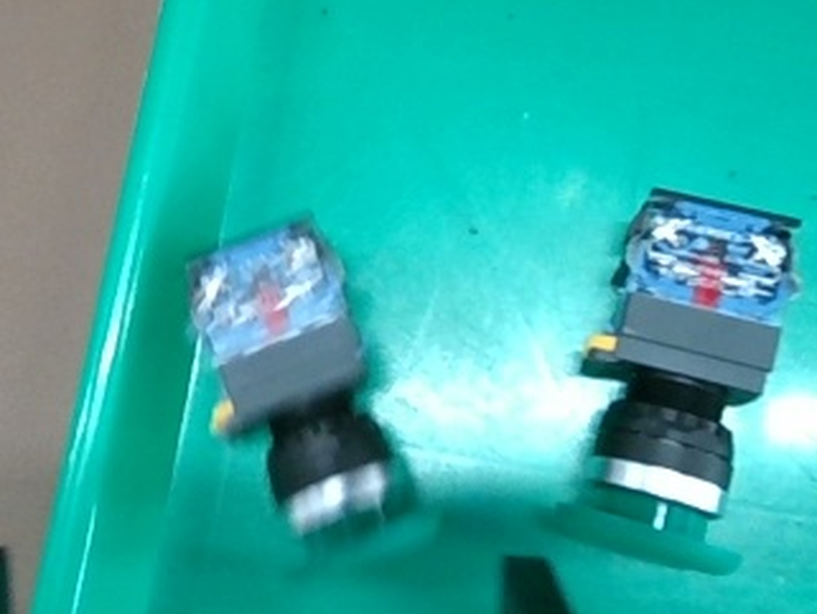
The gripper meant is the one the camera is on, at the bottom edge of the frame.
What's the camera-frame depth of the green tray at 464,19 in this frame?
27.0 cm
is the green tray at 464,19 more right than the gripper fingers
yes
